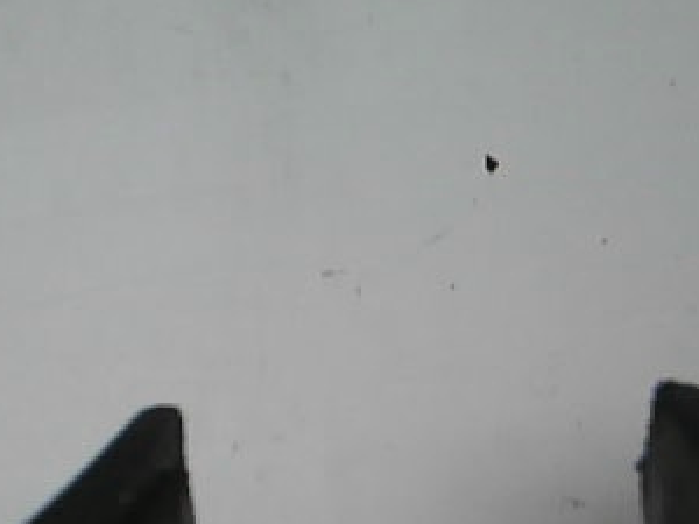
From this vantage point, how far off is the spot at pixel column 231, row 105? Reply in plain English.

The spot at pixel column 231, row 105 appears at a camera distance of 35.1 cm.

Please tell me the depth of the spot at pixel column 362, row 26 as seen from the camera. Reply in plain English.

The z-distance from the camera to the spot at pixel column 362, row 26 is 35.3 cm.

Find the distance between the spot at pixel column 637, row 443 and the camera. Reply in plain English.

The picture puts the spot at pixel column 637, row 443 at a depth of 32.3 cm.

